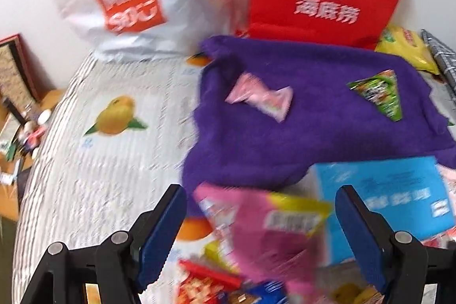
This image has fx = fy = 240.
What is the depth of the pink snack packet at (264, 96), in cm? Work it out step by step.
True size ≈ 7.1 cm
Edges: (234, 85), (289, 106)
Size in the image = sqrt((289 - 234)^2 + (106 - 85)^2) = 59 px
Depth = focal length * true size / size in the image = 240 * 7.1 / 59 = 28.9 cm
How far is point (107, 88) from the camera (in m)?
0.30
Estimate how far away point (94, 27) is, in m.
0.27
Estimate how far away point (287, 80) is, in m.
0.34
